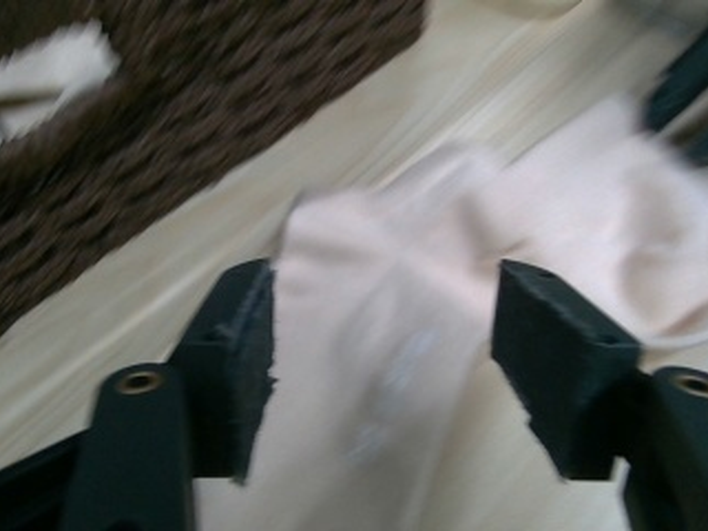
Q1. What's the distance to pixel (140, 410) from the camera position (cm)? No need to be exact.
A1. 6 cm, roughly.

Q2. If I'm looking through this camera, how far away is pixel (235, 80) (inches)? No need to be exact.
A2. The depth is 7 in.

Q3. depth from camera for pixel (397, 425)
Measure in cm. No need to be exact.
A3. Roughly 15 cm from the viewpoint.

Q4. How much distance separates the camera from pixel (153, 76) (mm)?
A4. I'd estimate 152 mm.

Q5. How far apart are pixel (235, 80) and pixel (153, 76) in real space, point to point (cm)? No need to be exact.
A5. Around 4 cm, point to point.

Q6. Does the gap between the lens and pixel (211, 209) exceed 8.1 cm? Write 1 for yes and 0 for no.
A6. 1

